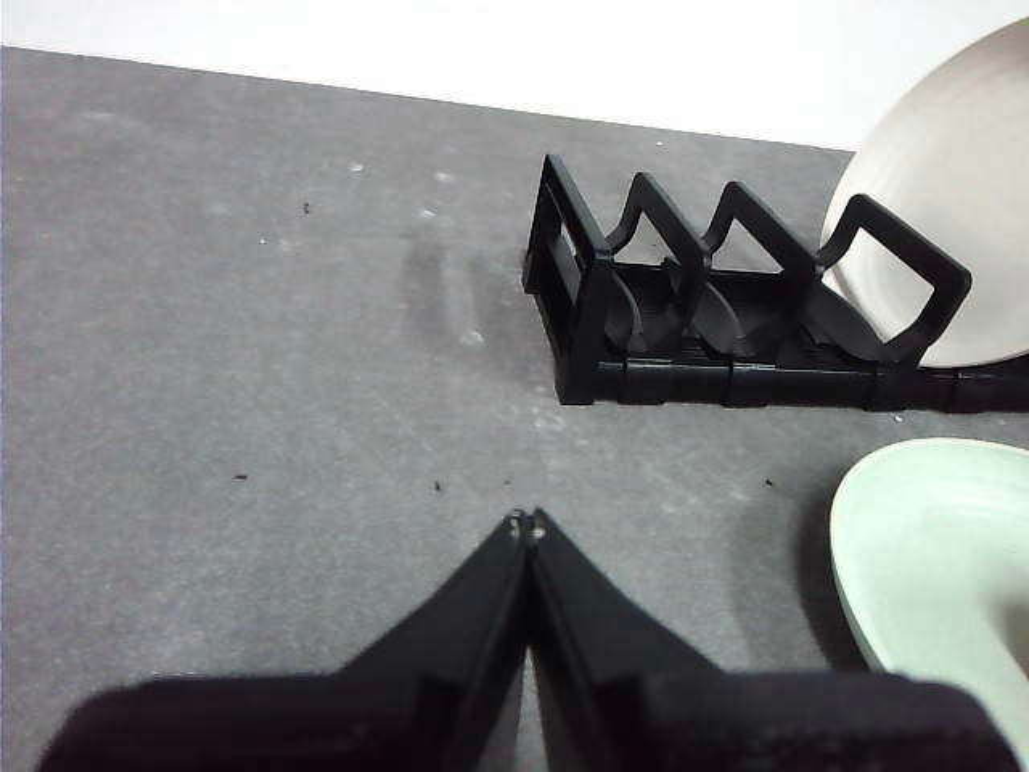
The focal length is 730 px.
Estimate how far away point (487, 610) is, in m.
0.092
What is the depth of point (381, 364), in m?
0.346
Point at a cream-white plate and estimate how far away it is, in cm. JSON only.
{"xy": [930, 513], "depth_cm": 31.2}
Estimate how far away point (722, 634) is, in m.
0.254
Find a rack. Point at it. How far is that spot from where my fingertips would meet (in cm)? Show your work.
Where the fingertips would meet: at (526, 534), depth ≈ 13.3 cm
Rack: at (677, 330), depth ≈ 35.0 cm
Ahead = object depth − fingertip depth = 35.0 − 13.3 = 21.7 cm
Right of the fingertips ≈ 7.3 cm
Down from the fingertips ≈ -5.4 cm
Total distance = √(ahead² + right² + down²) = √(21.7² + 7.3² + (-5.4)²) = 23.5 cm
